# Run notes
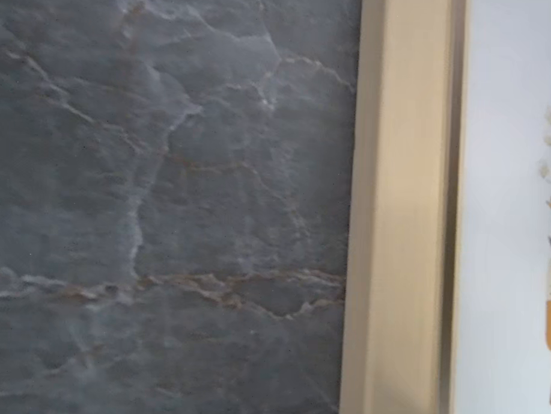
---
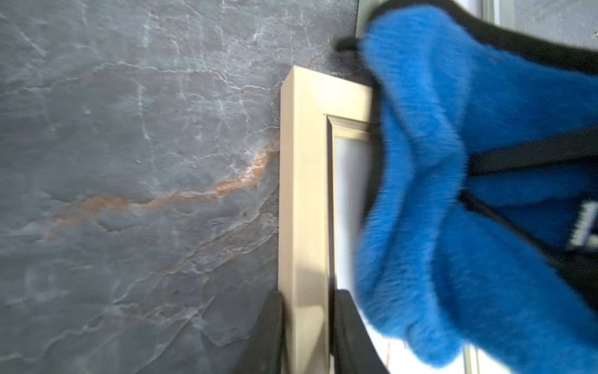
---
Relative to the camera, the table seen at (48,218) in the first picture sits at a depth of 3.9 in.
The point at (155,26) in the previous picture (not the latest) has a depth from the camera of 4.2 in.
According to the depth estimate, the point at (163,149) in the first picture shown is 4.1 in from the camera.
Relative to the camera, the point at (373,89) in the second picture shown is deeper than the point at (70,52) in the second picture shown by 1.3 in.
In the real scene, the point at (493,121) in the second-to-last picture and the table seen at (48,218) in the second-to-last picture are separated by 4.3 in, point to point.
